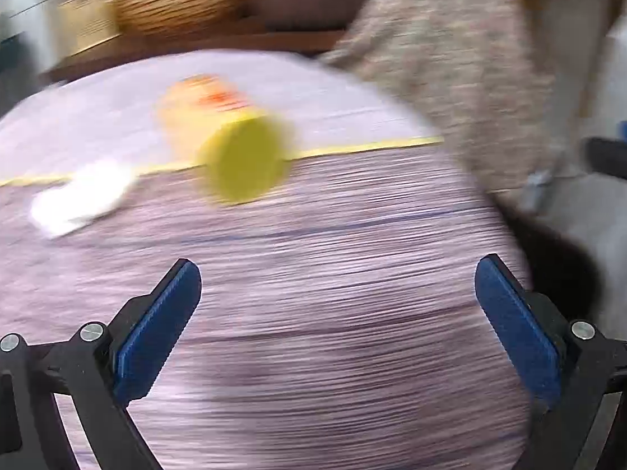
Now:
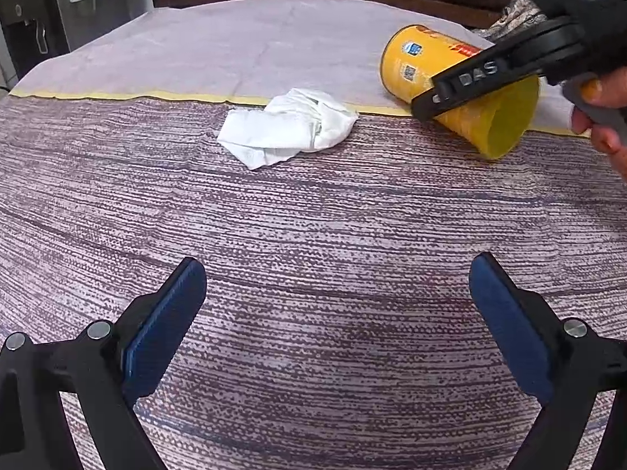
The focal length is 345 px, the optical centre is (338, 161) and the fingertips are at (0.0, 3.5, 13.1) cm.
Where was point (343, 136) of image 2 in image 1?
[123, 199]
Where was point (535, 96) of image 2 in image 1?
[274, 126]
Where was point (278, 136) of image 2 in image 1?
[74, 208]
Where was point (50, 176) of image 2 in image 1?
out of view
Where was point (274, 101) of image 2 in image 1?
[75, 177]
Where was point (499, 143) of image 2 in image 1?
[241, 184]
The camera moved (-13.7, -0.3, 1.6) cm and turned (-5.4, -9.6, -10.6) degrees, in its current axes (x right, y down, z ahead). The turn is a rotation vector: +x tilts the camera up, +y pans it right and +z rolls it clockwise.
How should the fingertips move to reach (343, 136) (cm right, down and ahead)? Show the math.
In image 1: (123, 199)
Lens distortion: too large to triangulate
Estimated depth ≈ 24.6 cm
Right of the camera = (x - centre x) * depth / focal length = (343 - 338) * 24.6 / 345 = 0.4 cm
Down from the camera = (y - centre y) * depth / focal length = (136 - 161) * 24.6 / 345 = -1.8 cm
From the fingertips = (right, down, depth) - fingertips = (0.4, -1.8, 24.6) - (0.0, 3.5, 13.1) = (0.4, -5.3, 11.5) cm
Would the fingertips close on that exact spot? no
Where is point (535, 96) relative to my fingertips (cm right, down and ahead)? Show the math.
In image 1: (274, 126)
Lens distortion: too large to triangulate
Estimated depth ≈ 21.6 cm
Right of the camera ≈ 14.2 cm
Down from the camera ≈ -4.7 cm
From the fingertips = (right, down, depth) - fingertips = (14.2, -4.7, 21.6) - (0.0, 3.5, 13.1) = (14.2, -8.2, 8.5) cm
Would the fingertips close on that exact spot? no
